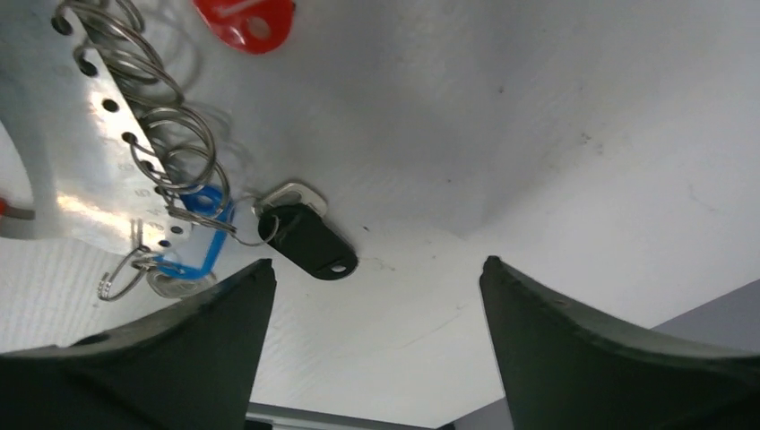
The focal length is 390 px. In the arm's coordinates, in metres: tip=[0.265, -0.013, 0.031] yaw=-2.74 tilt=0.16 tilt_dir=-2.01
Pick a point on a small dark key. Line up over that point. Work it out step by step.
Small dark key: at (305, 241)
Spot straight below the gripper: (372, 231)
Offset right in the image ≈ -0.027 m
Offset up in the image ≈ 0.003 m
Image right, in the arm's axes = (cos(yaw), sin(yaw)) = (cos(-2.74), sin(-2.74)) = (-0.920, -0.391)
Image up, in the arm's axes = (-sin(yaw), cos(yaw)) = (0.391, -0.920)
Move = offset right * image right + offset up * image up = -0.027 * (-0.920, -0.391) + 0.003 * (0.391, -0.920) = (0.026, 0.008) m
Target = tip + move = (0.265, -0.013) + (0.026, 0.008) = (0.291, -0.005) m
Length of the move = sqrt(0.026^2 + 0.008^2) = 0.027 m
Already lined up (within 0.02 m)? 0.027 >= 0.02, so no
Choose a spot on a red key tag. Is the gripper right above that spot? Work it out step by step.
Red key tag: at (252, 22)
Spot straight below the gripper: (372, 231)
Offset right in the image ≈ -0.029 m
Offset up in the image ≈ 0.086 m
Image right, in the arm's axes = (cos(yaw), sin(yaw)) = (cos(-2.74), sin(-2.74)) = (-0.920, -0.391)
Image up, in the arm's axes = (-sin(yaw), cos(yaw)) = (0.391, -0.920)
Move = offset right * image right + offset up * image up = -0.029 * (-0.920, -0.391) + 0.086 * (0.391, -0.920) = (0.060, -0.068) m
Target = tip + move = (0.265, -0.013) + (0.060, -0.068) = (0.325, -0.081) m
Length of the move = sqrt(0.060^2 + (-0.068)^2) = 0.091 m
Lined up (within 0.02 m)? 0.091 >= 0.02, so no
